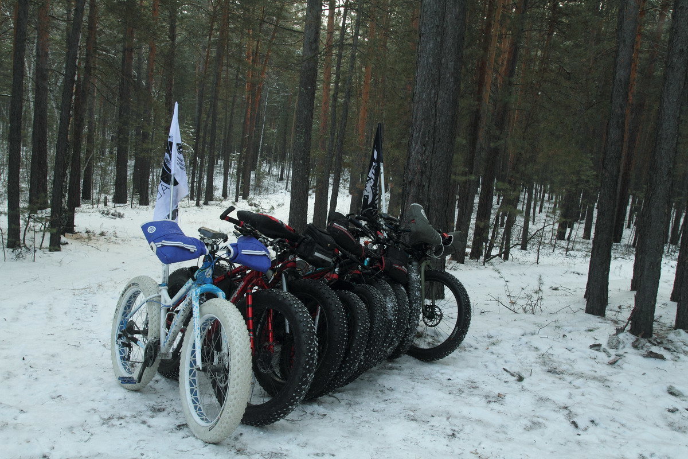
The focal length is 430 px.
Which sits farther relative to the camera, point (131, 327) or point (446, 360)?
point (446, 360)

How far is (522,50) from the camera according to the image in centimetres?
1881

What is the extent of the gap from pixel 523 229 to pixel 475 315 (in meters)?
12.7

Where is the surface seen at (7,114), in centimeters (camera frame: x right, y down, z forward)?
(-3058, -1046, 3884)

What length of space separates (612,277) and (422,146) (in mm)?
8215

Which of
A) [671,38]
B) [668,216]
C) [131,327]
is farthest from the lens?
[668,216]

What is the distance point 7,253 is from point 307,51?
7.69 meters

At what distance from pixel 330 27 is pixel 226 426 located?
20.5m

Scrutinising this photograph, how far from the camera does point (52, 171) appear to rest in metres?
20.9

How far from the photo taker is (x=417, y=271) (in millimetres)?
4477

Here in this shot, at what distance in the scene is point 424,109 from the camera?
5.66 m

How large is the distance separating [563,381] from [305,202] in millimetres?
7382

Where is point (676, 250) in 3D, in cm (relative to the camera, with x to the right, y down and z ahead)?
(1612, 102, 2072)

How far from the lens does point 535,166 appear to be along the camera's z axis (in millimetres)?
12562

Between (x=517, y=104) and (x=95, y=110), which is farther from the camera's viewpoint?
(x=95, y=110)

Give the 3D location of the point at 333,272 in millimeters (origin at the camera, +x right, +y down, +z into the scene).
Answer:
(-87, 377, 3721)

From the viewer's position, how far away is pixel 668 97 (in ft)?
16.2

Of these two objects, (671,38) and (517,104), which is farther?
(517,104)

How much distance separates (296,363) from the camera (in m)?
2.62

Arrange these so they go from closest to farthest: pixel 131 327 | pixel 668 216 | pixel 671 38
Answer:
pixel 131 327 < pixel 671 38 < pixel 668 216

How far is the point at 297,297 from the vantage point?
124 inches

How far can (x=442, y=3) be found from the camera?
5531mm

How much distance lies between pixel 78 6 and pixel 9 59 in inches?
781
